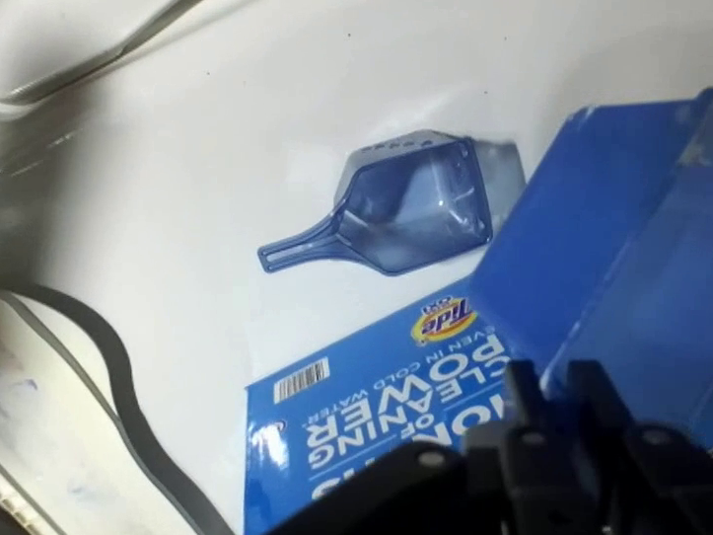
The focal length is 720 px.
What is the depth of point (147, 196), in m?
0.435
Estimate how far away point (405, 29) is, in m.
0.426
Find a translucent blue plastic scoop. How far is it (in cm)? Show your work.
Location: (406, 220)
Endpoints: (352, 154), (389, 274)
Apparent span = √((389 - 352)² + (274 - 154)²) = 126 px
Actual span ≈ 7.6 cm
Distance from the camera = focal length × actual span / apparent span = 720 × 7.6 / 126 = 43.4 cm
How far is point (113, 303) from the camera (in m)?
0.456
